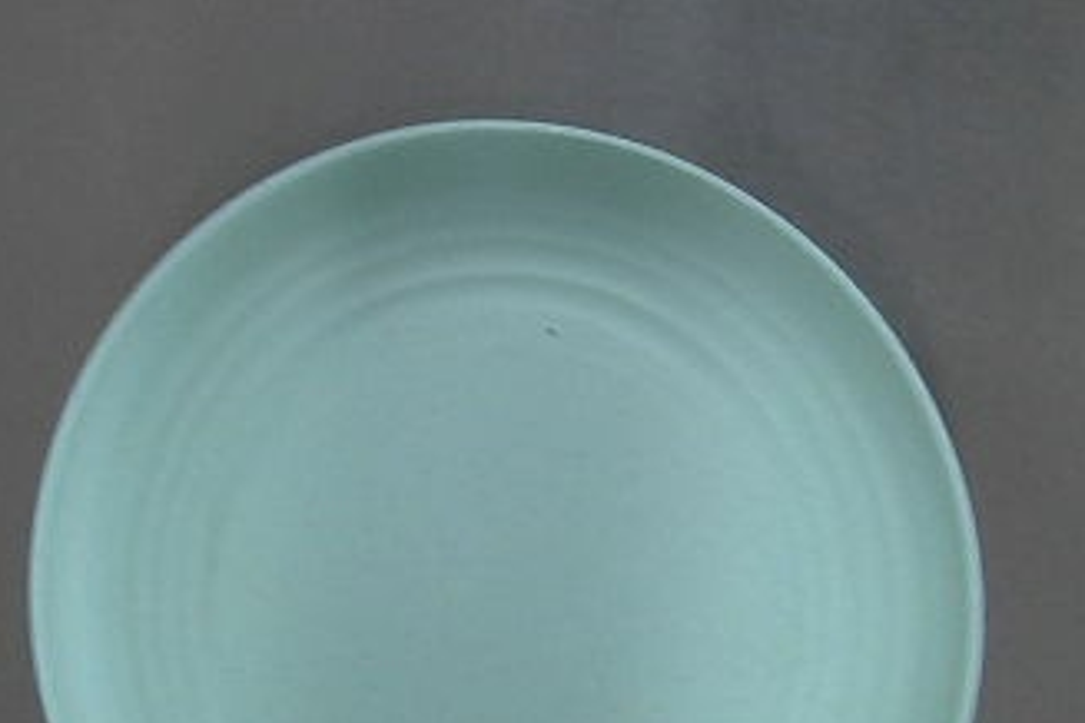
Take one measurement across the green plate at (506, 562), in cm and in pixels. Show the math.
True size ~ 23.0 cm
Opposite edges: (34, 603), (980, 603)
Apparent size = 980 - 34 = 946 px
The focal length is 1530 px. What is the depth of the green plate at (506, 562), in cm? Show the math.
Depth = focal length * true size / apparent size = 1530 * 23.0 / 946 = 37.2 cm
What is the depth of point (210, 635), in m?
0.398
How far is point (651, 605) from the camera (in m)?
0.389
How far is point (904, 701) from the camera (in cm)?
36.9
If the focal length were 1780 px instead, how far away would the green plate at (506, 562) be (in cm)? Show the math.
Depth = focal length * true size / apparent size = 1780 * 23.0 / 946 = 43.3 cm
